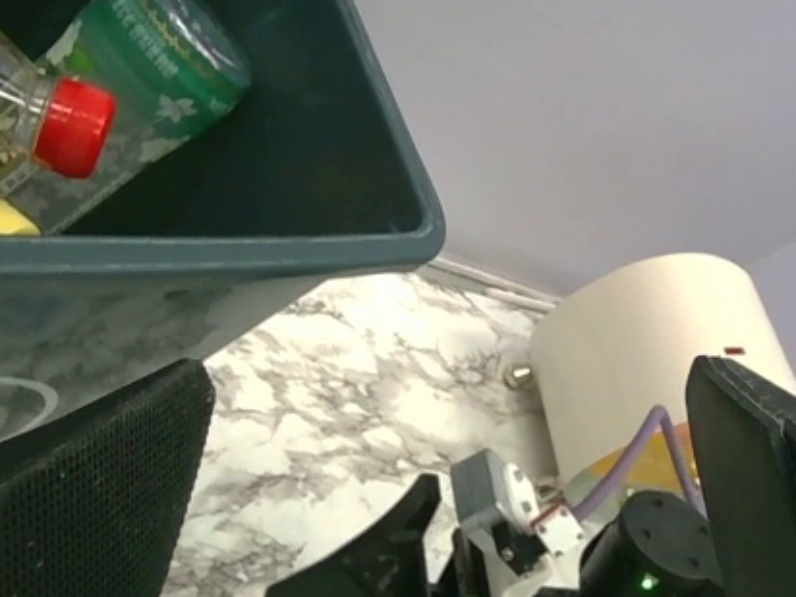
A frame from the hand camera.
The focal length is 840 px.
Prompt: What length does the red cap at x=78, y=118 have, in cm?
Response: 3.2

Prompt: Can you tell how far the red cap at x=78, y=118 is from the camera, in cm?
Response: 28.0

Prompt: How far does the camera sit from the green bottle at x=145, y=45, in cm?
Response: 31.1

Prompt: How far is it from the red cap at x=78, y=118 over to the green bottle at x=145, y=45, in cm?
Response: 4.6

